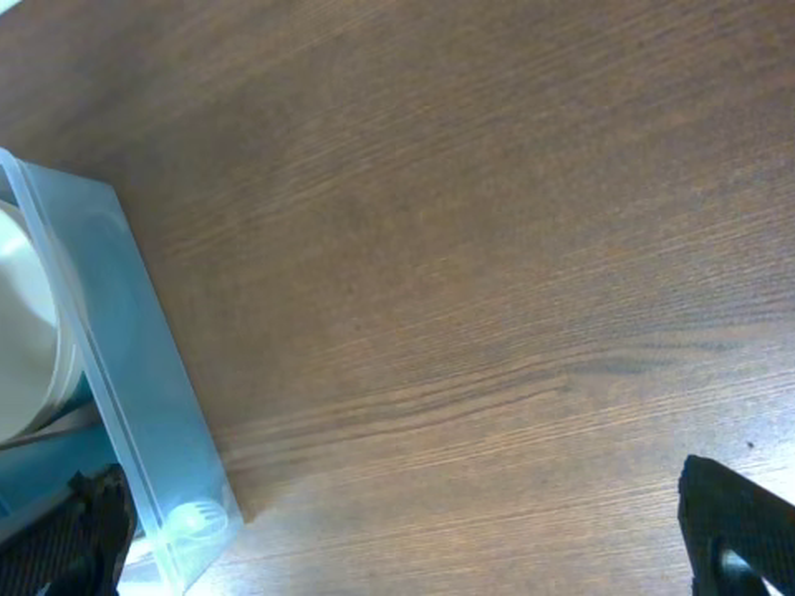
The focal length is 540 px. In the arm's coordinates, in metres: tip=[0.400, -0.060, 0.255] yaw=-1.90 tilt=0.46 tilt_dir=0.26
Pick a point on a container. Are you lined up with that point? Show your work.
Container: pixel (70, 206)
Going straight down, the gripper lands at: (501, 332)
Error right in the picture ≈ -0.283 m
Error up in the picture ≈ 0.083 m
Picture right, in the arm's axes = (cos(yaw), sin(yaw)) = (cos(-1.90), sin(-1.90)) = (-0.323, -0.946)
Picture up, in the arm's axes = (-sin(yaw), cos(yaw)) = (0.946, -0.323)
Move = error right · picture right + error up · picture up = -0.283 · (-0.323, -0.946) + 0.083 · (0.946, -0.323) = (0.170, 0.241) m
New position = tip + move = (0.400, -0.060) + (0.170, 0.241) = (0.570, 0.181) m
Length of the move = √(0.170² + 0.241²) = 0.295 m
Lined up (within 0.02 m)? 0.295 ≥ 0.02, so no
